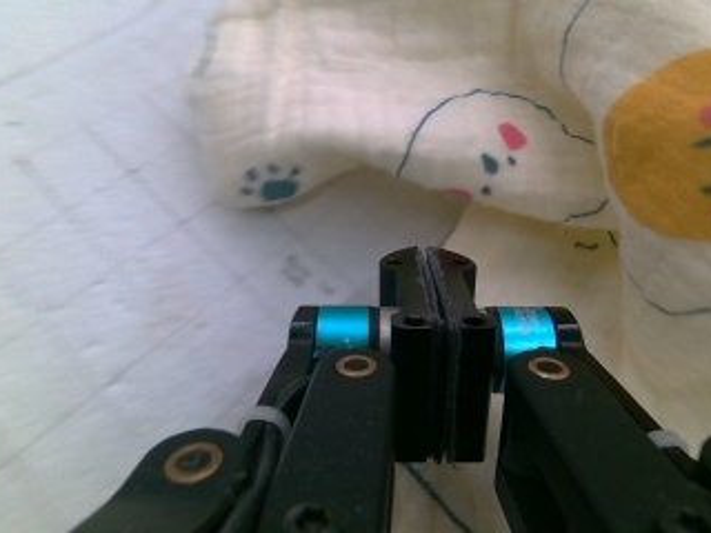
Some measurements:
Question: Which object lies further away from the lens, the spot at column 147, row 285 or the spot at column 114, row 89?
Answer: the spot at column 114, row 89

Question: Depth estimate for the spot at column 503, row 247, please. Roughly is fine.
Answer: 0.12 metres

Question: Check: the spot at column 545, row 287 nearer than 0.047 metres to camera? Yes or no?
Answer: no

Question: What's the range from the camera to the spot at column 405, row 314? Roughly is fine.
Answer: 0.08 metres

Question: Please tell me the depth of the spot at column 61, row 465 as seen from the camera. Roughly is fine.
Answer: 0.10 metres

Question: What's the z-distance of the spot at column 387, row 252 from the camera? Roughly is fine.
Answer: 0.13 metres

